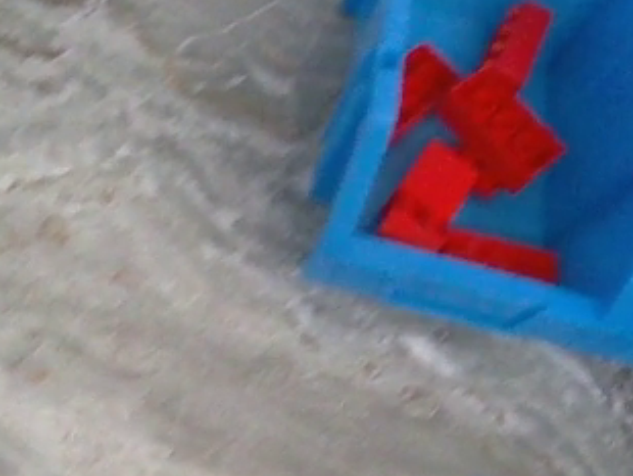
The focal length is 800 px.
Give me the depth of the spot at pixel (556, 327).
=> Around 39.8 cm.
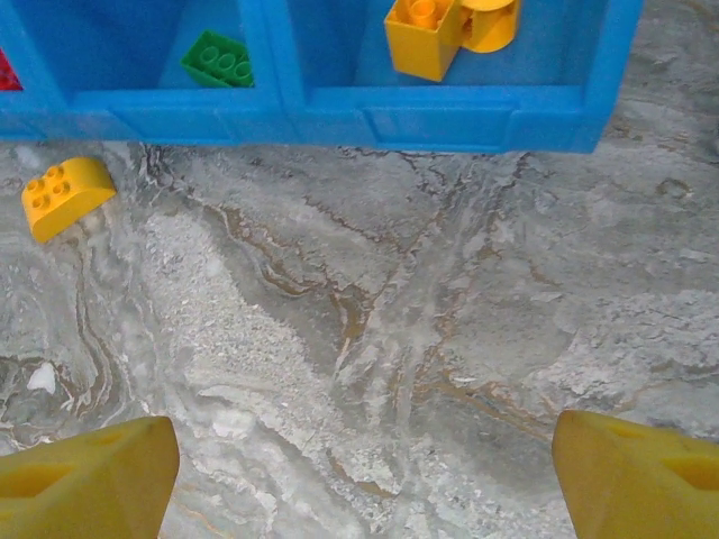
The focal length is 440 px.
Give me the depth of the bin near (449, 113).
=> Around 20.4 cm.
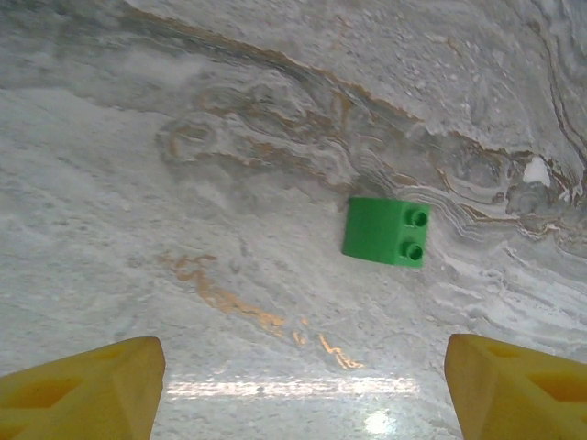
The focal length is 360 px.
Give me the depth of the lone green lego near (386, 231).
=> Around 17.6 cm.
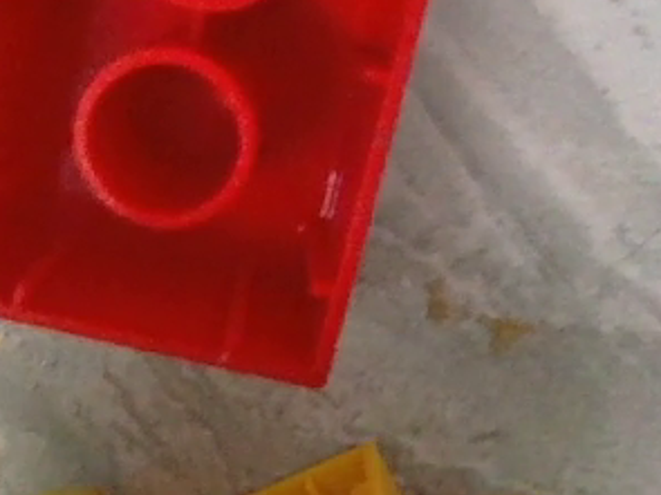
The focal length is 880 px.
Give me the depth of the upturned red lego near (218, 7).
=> Around 6.0 cm.
